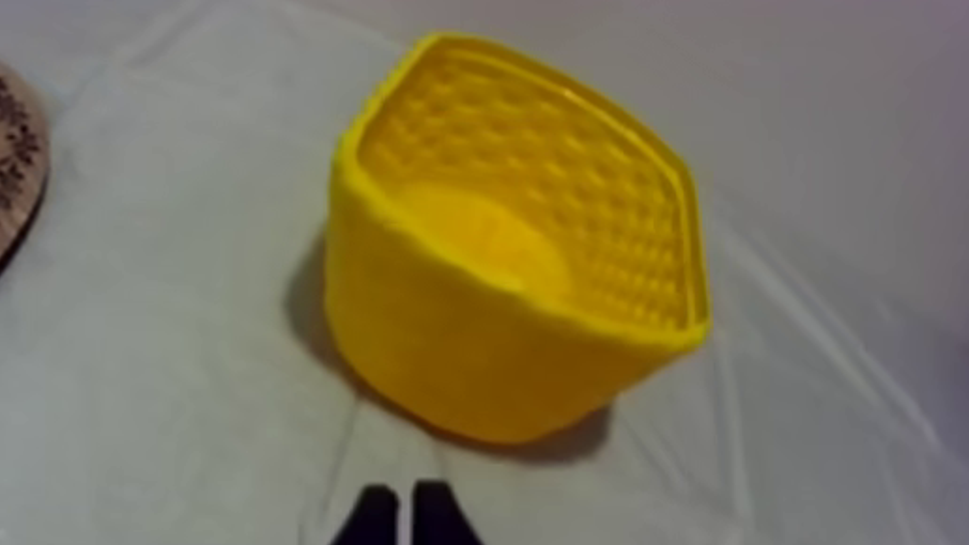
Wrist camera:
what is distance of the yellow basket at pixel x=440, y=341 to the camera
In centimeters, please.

29.6 centimeters

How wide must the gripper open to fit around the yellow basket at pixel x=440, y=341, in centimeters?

15.9 centimeters

